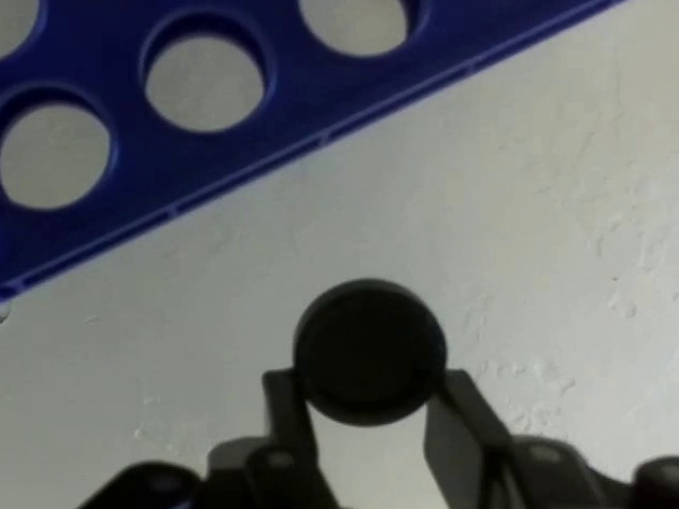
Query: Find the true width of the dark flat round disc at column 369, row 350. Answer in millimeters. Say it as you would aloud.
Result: Thirty-two millimetres.
